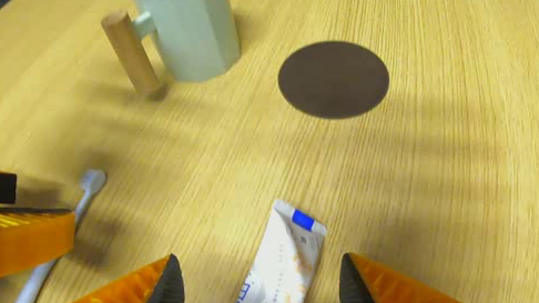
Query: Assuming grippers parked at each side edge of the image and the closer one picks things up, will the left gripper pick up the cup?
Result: Yes
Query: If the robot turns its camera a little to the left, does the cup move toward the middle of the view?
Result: Yes
